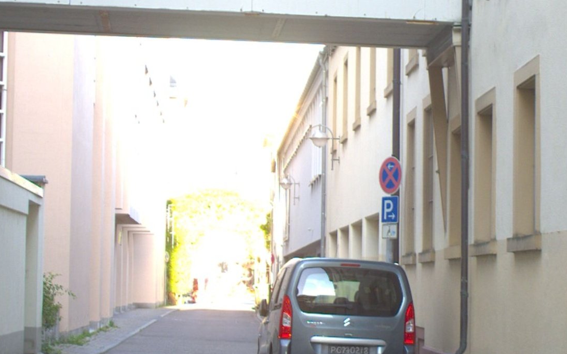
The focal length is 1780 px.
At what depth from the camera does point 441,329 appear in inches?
977

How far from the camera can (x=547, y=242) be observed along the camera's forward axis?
17.1 metres

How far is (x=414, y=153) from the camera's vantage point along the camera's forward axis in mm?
28787

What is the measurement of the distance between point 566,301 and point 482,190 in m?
5.33

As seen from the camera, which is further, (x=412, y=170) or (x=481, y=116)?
(x=412, y=170)

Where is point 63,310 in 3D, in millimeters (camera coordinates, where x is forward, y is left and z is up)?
(32935, 4068, -2448)

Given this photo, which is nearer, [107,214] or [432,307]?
[432,307]

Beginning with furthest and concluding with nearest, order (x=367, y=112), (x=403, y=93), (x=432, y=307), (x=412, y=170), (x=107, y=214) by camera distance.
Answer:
(x=107, y=214), (x=367, y=112), (x=403, y=93), (x=412, y=170), (x=432, y=307)

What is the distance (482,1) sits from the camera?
2057 centimetres

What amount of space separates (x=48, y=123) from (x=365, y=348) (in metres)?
17.7

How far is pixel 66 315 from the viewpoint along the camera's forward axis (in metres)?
33.1

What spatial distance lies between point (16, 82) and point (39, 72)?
1.77 ft

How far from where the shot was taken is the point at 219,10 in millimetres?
20562

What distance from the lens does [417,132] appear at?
94.7 feet

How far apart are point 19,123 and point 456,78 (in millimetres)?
23274

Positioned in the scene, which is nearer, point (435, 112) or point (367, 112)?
point (435, 112)

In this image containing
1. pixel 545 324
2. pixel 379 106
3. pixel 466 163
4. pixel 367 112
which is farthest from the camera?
pixel 367 112

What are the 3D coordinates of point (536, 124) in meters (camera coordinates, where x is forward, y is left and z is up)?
(17.18, -2.44, 0.50)

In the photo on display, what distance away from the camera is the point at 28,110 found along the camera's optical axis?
37.9 m

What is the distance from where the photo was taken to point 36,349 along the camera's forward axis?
29427 mm

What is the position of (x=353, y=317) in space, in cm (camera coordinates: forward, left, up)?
(2158, -85, -170)

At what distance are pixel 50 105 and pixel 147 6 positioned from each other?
17.7m

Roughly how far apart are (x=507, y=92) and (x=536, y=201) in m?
2.17
